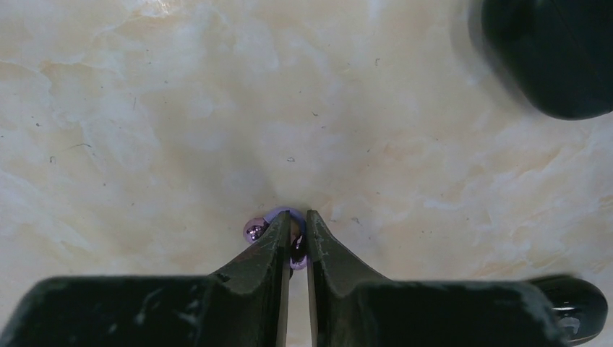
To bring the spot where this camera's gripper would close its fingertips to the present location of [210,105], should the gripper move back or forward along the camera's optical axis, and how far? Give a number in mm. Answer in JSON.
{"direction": "back", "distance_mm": 25}

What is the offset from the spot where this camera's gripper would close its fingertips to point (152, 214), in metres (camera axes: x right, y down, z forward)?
(-0.071, -0.002, 0.001)

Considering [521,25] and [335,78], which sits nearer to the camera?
[521,25]

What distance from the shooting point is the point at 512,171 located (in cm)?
14.3

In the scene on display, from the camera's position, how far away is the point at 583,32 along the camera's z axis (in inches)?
3.61

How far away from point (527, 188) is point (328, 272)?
0.123 metres

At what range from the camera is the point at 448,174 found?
0.143m

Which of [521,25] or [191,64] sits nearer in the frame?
[521,25]

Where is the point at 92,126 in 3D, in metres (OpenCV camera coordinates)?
(-0.088, -0.020, 0.127)

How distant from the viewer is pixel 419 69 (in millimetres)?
119

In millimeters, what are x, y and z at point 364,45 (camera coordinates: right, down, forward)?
(21, -48, 114)

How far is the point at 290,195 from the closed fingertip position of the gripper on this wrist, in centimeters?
1.2

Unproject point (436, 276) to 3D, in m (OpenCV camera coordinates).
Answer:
(0.074, 0.057, 0.177)

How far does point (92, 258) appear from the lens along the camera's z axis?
16.3 cm

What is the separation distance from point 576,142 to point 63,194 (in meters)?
0.232

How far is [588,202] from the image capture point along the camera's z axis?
0.153 m

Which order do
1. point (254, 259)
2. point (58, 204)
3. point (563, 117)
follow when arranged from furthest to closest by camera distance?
point (58, 204) → point (563, 117) → point (254, 259)

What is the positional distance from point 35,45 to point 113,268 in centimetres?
11.2

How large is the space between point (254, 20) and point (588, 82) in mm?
112

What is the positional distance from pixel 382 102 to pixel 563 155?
8.9 centimetres

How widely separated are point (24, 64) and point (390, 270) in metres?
0.187

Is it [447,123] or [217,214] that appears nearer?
[447,123]

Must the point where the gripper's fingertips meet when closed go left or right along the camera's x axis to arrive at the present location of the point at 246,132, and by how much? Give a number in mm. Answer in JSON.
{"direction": "left", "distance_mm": 21}

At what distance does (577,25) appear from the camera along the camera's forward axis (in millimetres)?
91

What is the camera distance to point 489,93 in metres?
0.124

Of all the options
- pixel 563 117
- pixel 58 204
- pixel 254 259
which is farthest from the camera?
pixel 58 204

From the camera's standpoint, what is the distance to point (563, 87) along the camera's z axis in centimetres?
10.2
